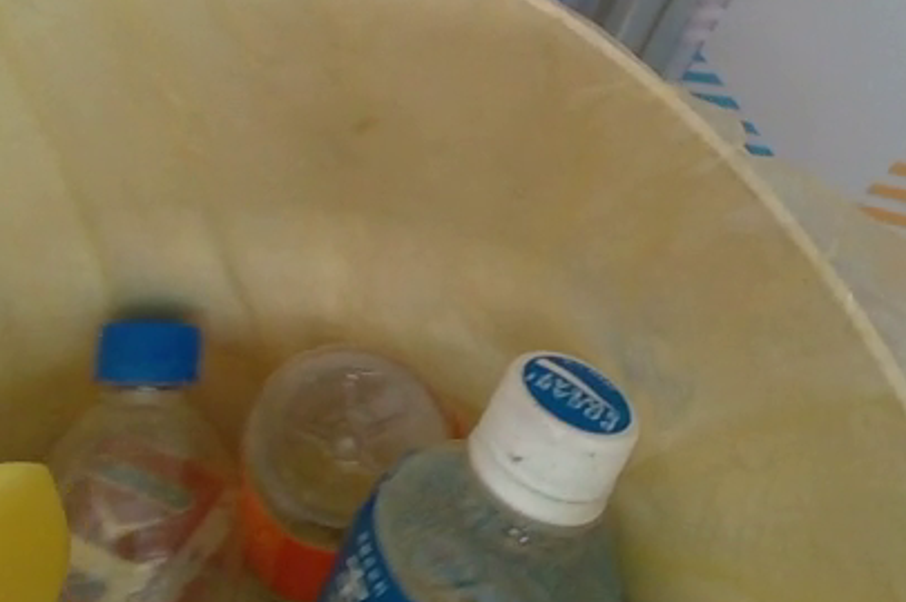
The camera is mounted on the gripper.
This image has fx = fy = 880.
Turn this picture through a full turn: is the blue-capped bottle at (139, 460) then on the right or left of it?
A: left
B: right
A
To slide the blue-capped bottle at (139, 460) toward the blue-label bottle at (496, 571), which way do I push it, left or right, from the camera's view?
A: left
B: right
B
